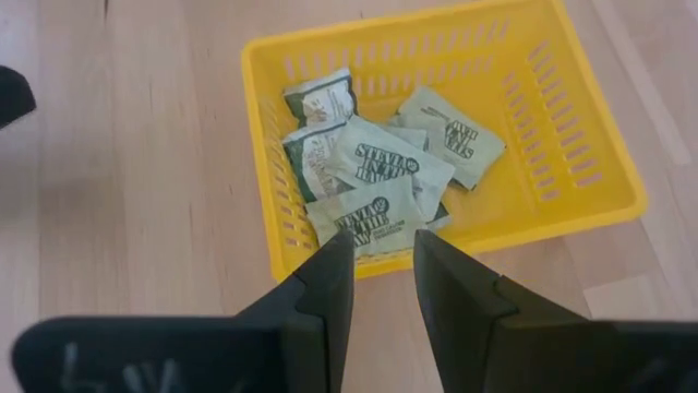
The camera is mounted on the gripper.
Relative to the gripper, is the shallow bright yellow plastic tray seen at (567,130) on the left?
Nope
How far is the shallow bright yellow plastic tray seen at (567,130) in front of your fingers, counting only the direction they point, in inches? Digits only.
2.9
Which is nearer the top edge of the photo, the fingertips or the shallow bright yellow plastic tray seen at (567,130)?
The shallow bright yellow plastic tray seen at (567,130)
